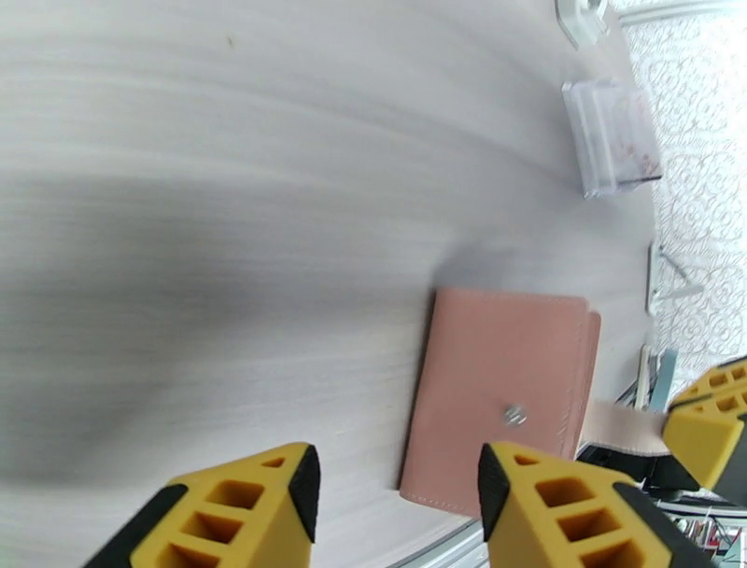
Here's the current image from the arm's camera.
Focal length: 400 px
If the gripper moved a little to the right in this view, would it get closer to the strap at (x=620, y=424)?
A) yes B) no
-> A) yes
After a quarter turn to the right, which edge would the metal stud at (x=512, y=413) be closer to, the top or bottom?
A) bottom B) top
-> A) bottom
